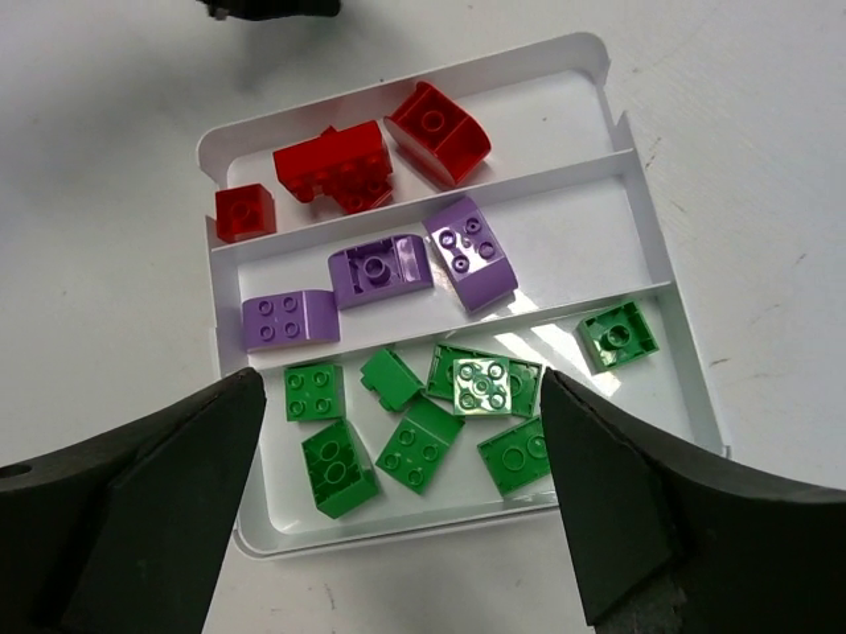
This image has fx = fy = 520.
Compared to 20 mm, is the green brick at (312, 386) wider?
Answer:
Yep
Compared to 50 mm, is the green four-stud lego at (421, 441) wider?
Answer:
Nope
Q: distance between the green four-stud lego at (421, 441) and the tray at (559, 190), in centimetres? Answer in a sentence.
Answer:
Measured in 3D, the distance from the green four-stud lego at (421, 441) to the tray at (559, 190) is 17.8 cm.
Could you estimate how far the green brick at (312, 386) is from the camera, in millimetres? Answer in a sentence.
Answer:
Looking through the camera, the green brick at (312, 386) is about 312 mm away.
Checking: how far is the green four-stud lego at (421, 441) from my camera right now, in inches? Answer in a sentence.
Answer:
The green four-stud lego at (421, 441) is at a depth of 11.8 in.
